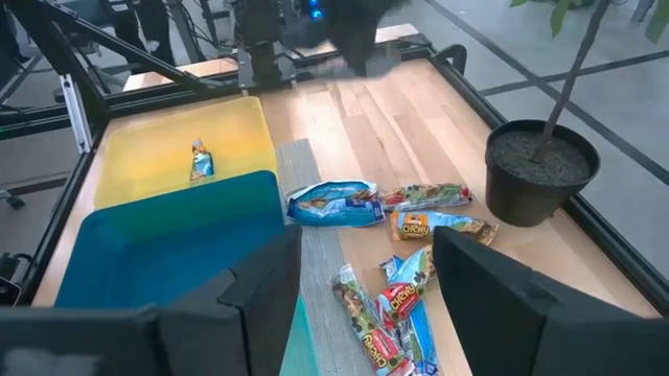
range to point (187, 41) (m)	1.88
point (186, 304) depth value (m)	0.06
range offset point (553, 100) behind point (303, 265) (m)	1.45
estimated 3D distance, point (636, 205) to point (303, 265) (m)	1.61
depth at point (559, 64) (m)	2.14
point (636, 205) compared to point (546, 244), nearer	point (546, 244)
